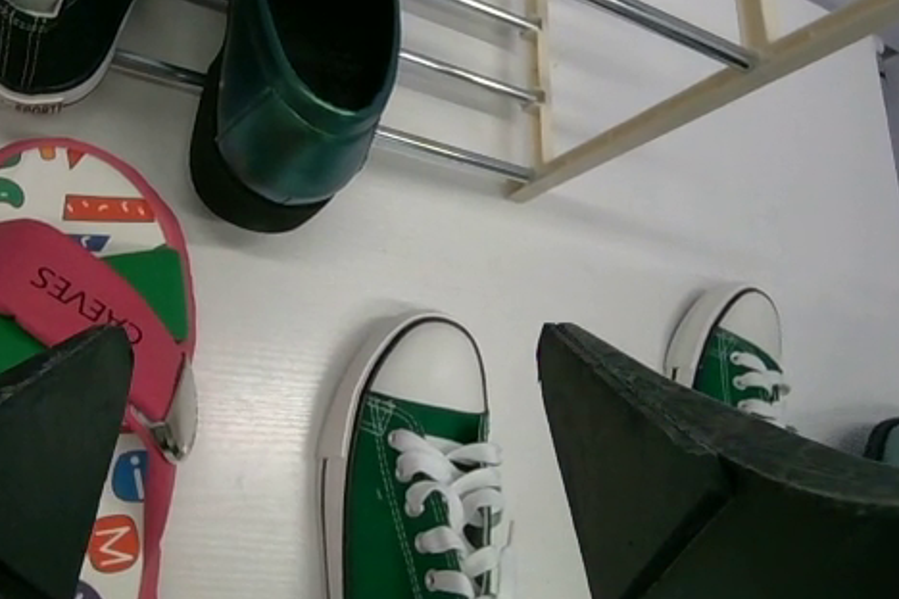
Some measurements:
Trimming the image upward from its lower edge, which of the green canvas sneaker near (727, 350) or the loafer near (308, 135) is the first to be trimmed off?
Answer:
The green canvas sneaker
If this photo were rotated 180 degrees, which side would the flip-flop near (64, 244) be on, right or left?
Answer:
Right
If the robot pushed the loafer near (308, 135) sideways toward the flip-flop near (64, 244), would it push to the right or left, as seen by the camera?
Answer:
Left
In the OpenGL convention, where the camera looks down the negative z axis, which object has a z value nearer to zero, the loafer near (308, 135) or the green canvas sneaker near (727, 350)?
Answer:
The loafer
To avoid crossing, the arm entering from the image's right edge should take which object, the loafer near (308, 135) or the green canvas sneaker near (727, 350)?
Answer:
The green canvas sneaker
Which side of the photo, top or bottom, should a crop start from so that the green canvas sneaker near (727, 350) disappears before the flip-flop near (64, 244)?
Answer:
Bottom
